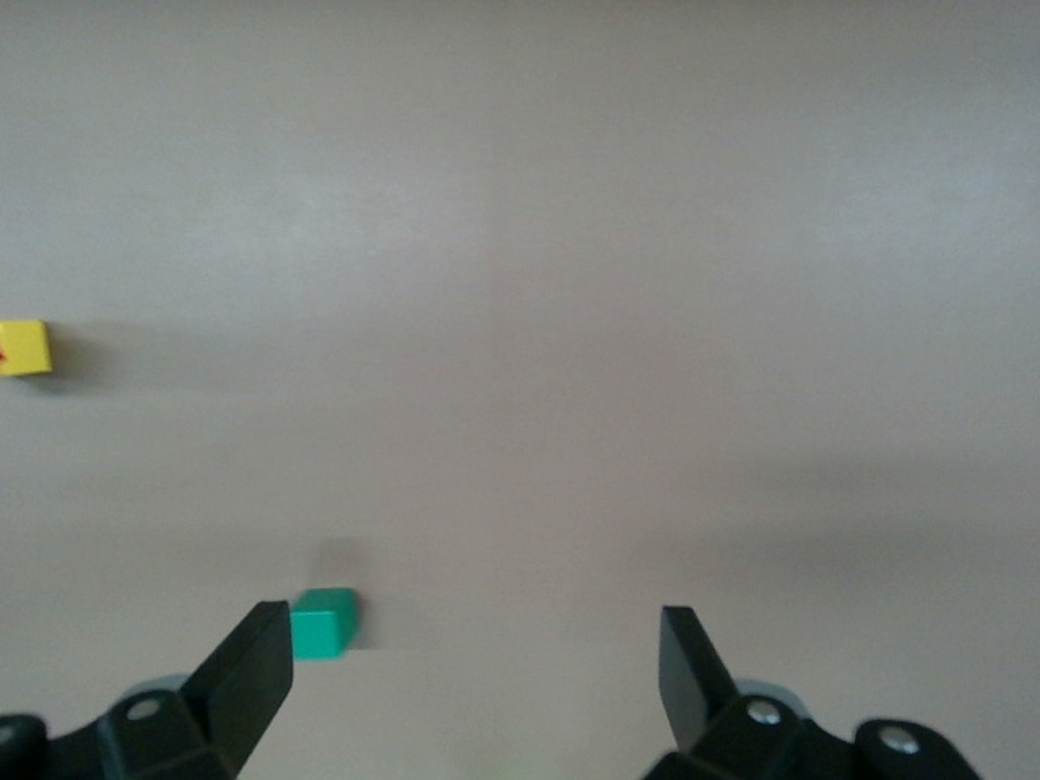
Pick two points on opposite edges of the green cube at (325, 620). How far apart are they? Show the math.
Physical size ≈ 6.5 cm
Endpoints: (325, 589), (325, 658)
Size in pixels = 658 − 589 = 69 px
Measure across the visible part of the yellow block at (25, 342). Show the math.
Physical size ≈ 5.2 cm
Endpoints: (25, 374), (26, 320)
Size in pixels = √((26 − 25)² + (374 − 320)²) = 54 px
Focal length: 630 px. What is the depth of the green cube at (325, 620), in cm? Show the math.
Distance from the camera = focal length × physical size ÷ size in pixels = 630 × 6.5 ÷ 69 = 59.3 cm
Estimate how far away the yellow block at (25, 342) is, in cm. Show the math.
Distance from the camera = focal length × physical size ÷ size in pixels = 630 × 5.2 ÷ 54 = 60.7 cm
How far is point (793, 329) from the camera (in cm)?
56.4
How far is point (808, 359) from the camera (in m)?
0.57
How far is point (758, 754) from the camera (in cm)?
9.5
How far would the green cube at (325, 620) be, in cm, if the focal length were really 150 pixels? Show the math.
Distance from the camera = focal length × physical size ÷ size in pixels = 150 × 6.5 ÷ 69 = 14.1 cm
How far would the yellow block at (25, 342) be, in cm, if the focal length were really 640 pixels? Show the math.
Distance from the camera = focal length × physical size ÷ size in pixels = 640 × 5.2 ÷ 54 = 61.6 cm
